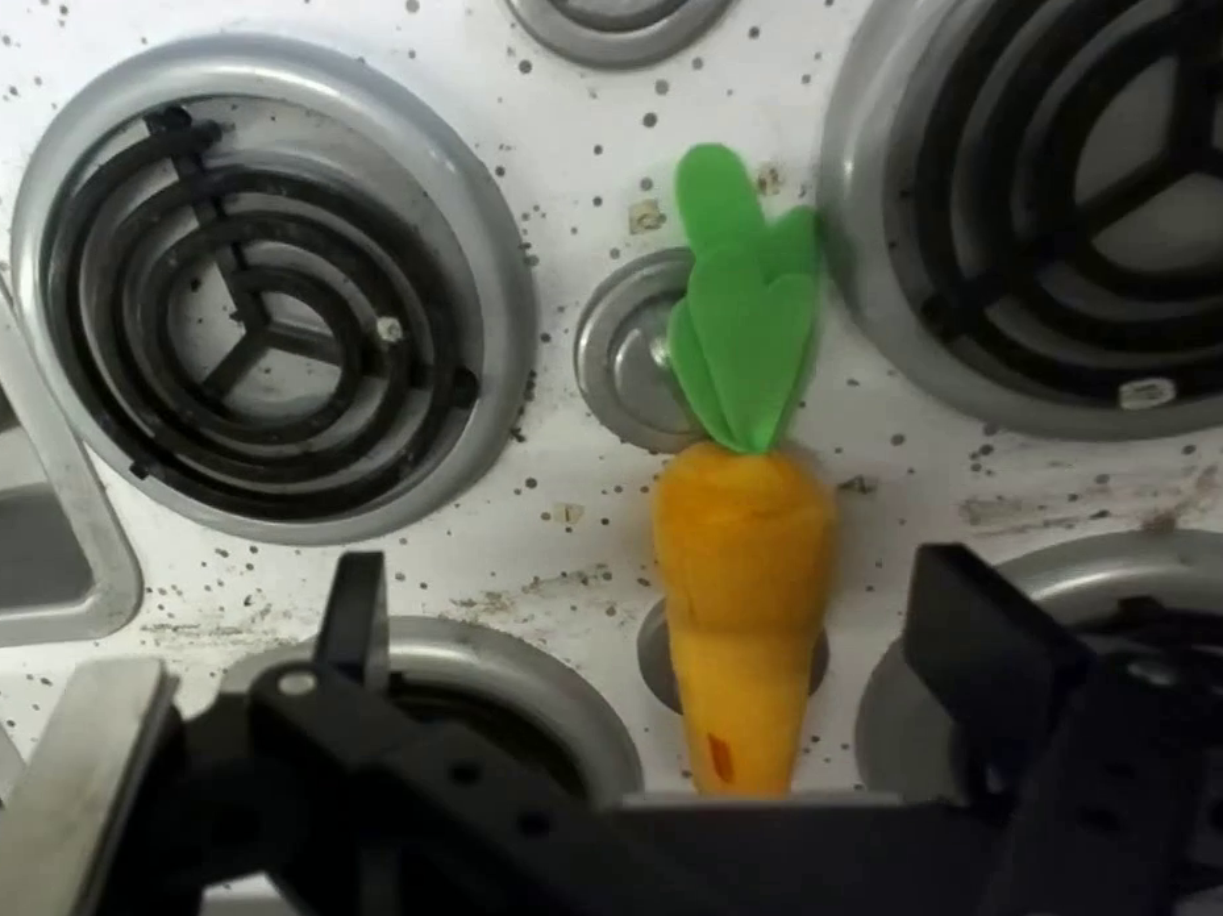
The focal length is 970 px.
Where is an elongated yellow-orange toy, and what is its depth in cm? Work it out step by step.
Location: (745, 511)
Endpoints: (668, 619), (822, 619)
Size in the image = 822 − 668 = 154 px
Actual size ≈ 3.9 cm
Depth = focal length × actual size ÷ size in the image = 970 × 3.9 ÷ 154 = 24.6 cm
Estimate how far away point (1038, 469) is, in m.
0.244
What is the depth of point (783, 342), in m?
0.225
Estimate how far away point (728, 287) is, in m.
0.219
